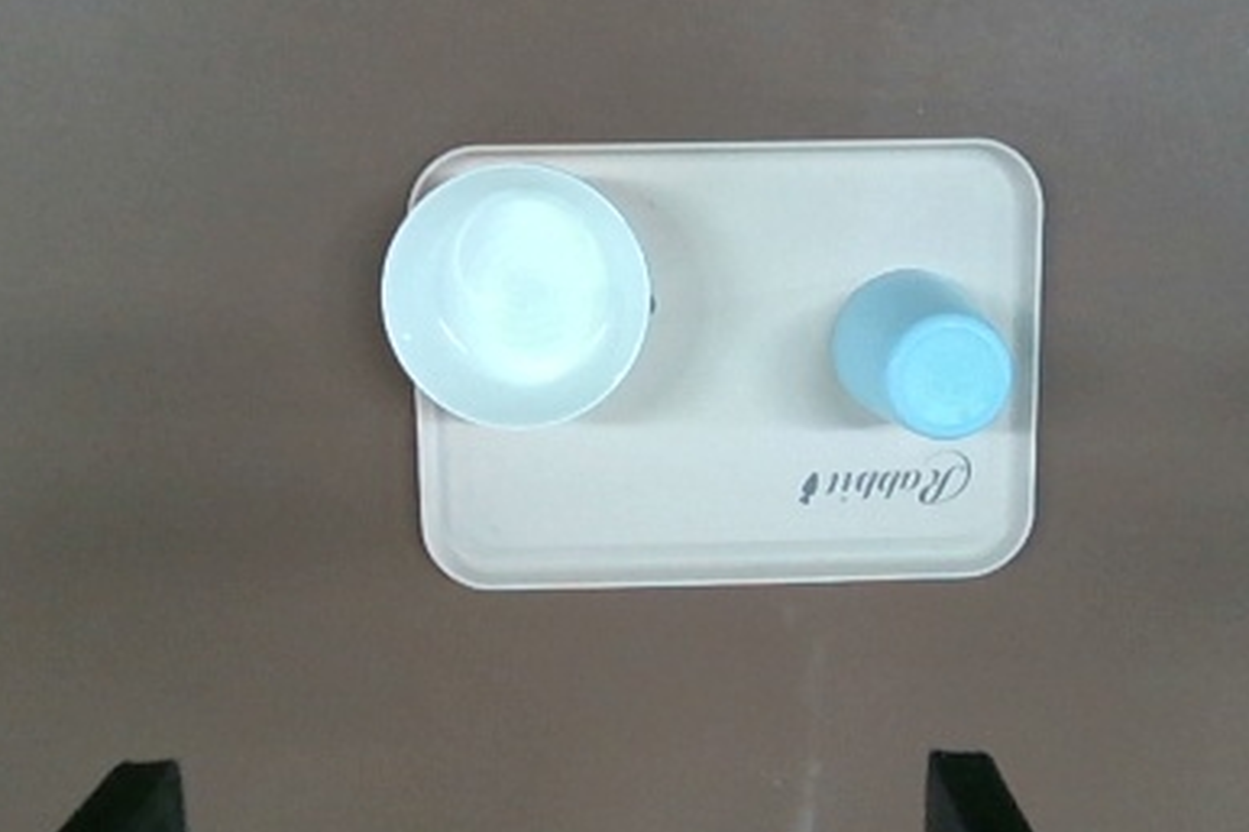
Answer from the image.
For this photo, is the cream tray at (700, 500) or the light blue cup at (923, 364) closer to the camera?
the light blue cup
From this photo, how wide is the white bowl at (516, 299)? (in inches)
about 4.7 in
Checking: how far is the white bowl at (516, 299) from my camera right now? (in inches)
about 23.4 in
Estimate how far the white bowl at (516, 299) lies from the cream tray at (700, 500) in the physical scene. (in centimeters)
about 13.8 cm
